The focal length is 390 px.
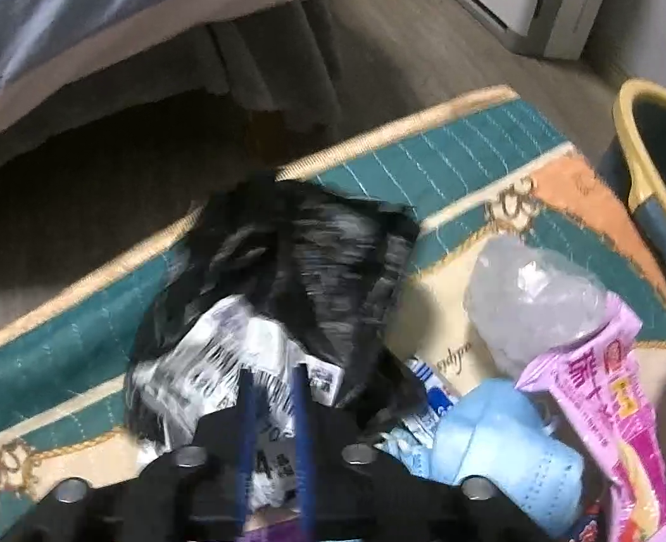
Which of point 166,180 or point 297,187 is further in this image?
point 166,180

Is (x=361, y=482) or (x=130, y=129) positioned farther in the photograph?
(x=130, y=129)

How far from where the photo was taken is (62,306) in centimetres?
17.1

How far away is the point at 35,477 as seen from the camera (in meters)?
0.136

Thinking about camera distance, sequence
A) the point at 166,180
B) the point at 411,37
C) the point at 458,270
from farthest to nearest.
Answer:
the point at 411,37 > the point at 166,180 > the point at 458,270

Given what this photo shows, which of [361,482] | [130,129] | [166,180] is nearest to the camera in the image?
[361,482]

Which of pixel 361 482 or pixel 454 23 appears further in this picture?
pixel 454 23

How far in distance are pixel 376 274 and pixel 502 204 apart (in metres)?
0.118

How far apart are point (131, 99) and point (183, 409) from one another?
362 millimetres

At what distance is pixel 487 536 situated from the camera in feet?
0.182

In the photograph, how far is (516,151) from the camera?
23.1cm

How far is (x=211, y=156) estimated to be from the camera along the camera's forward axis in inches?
20.43

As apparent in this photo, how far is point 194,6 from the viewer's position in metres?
0.228

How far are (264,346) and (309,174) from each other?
0.119 m

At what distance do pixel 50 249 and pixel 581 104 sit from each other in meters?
0.995

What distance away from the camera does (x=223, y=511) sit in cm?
6.2

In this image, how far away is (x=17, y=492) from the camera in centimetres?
13.0

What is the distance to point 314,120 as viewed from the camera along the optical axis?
0.479 m

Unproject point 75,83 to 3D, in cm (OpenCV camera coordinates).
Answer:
(-25.0, -19.5, 29.7)

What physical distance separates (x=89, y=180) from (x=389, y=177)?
1.622 feet

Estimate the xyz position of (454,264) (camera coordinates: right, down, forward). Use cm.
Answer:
(6.3, -0.4, 19.7)

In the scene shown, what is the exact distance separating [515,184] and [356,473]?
0.205 meters

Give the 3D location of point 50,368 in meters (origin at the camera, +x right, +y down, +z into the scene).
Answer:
(-0.140, 0.049, 0.154)
